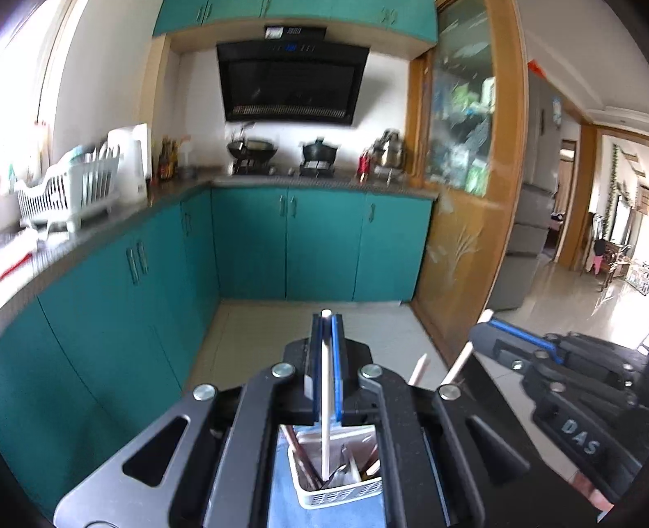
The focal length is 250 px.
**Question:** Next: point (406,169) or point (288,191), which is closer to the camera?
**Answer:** point (288,191)

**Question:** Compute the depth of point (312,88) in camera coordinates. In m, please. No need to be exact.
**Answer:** 1.3 m

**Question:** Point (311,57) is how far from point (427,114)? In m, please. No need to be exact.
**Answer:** 0.8 m

